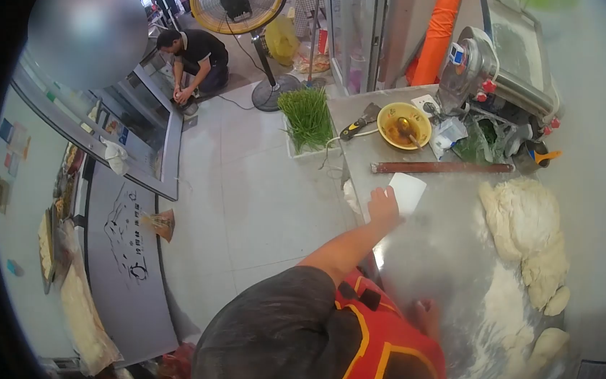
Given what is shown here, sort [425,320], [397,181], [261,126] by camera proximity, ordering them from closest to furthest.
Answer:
[425,320], [397,181], [261,126]

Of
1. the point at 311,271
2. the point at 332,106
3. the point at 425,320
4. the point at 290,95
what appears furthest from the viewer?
the point at 290,95

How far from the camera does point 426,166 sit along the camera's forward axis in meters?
0.581

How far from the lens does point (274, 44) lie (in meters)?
1.705

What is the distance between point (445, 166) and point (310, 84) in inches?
50.43

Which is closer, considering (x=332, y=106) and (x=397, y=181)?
(x=397, y=181)

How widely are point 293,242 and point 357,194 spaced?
88.5 centimetres

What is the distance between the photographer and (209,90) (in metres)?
1.846

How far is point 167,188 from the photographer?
1496 millimetres

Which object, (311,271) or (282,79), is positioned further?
(282,79)

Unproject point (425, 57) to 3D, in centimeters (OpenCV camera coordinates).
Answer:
(54.4, -62.0, 77.2)

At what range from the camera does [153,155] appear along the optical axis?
1583mm

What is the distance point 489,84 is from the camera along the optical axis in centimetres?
32.9

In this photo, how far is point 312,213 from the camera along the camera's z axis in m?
1.408

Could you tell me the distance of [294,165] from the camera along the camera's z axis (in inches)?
60.01

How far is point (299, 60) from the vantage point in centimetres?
180.1

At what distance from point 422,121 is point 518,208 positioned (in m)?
0.421

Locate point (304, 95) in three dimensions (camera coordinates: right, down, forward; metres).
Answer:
(-0.004, -0.632, 1.404)

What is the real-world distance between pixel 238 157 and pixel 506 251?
174.2 centimetres

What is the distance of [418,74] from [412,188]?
673 millimetres

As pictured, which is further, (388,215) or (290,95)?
(290,95)

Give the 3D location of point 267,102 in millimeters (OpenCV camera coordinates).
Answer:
(-314, -721, 1746)

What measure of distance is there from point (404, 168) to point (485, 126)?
15.44 inches
